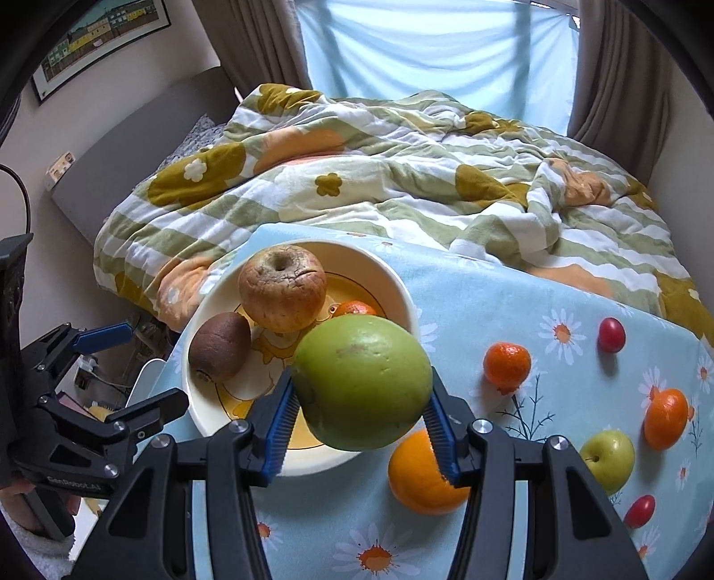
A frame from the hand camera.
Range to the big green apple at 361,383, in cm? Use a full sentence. Along the camera's viewing axis, the big green apple at 361,383 is 8.0 centimeters out.
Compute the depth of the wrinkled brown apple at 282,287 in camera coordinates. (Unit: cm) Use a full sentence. The wrinkled brown apple at 282,287 lies at roughly 18.6 centimeters from the camera.
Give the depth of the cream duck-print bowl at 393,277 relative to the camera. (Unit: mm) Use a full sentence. The cream duck-print bowl at 393,277 appears at a camera distance of 212 millimeters.
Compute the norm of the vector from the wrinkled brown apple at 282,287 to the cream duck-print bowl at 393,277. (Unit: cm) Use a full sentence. Measured in 3D, the distance from the wrinkled brown apple at 282,287 to the cream duck-print bowl at 393,277 is 8.5 centimeters.
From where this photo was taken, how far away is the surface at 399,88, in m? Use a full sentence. The surface at 399,88 has a depth from the camera of 1.033 meters.
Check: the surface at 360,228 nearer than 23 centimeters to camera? No.
